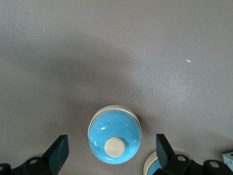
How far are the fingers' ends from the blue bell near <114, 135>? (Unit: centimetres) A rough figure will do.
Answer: Straight-line range from the fingertips to the blue bell near <114, 135>: 2 centimetres.
